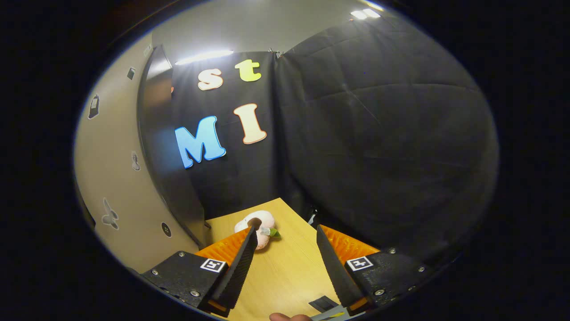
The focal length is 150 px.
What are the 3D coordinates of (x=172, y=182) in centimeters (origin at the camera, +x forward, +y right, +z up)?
(33.7, -35.0, -6.6)

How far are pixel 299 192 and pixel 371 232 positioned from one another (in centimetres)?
58.9

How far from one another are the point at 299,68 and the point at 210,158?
0.924 m

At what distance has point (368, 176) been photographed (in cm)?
62.1

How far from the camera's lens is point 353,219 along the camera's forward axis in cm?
71.1

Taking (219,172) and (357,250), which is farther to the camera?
(219,172)

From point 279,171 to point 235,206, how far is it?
39.4cm

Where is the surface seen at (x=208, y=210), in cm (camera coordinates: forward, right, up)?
(73.8, -46.9, -32.4)

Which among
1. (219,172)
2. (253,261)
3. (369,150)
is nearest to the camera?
(253,261)

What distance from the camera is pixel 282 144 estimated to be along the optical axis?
3.319 feet

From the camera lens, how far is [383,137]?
0.520 m

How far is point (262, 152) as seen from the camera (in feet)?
3.035

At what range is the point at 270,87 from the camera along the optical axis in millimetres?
1020

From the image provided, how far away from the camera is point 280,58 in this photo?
0.985 m

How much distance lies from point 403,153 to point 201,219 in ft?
2.952

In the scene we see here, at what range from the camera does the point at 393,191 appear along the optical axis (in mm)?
520

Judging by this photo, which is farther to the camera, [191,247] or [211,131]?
[211,131]

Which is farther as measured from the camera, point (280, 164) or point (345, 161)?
point (280, 164)

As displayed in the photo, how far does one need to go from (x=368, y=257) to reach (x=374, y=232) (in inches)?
31.57

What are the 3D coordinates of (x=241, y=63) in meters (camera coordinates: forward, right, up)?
(0.948, -0.398, 1.034)

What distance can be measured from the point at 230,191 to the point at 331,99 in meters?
0.844

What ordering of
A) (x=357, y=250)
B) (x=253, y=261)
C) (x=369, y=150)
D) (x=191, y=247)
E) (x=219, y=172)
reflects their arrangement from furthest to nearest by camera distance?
1. (x=219, y=172)
2. (x=369, y=150)
3. (x=253, y=261)
4. (x=191, y=247)
5. (x=357, y=250)

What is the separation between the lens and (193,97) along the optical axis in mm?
775
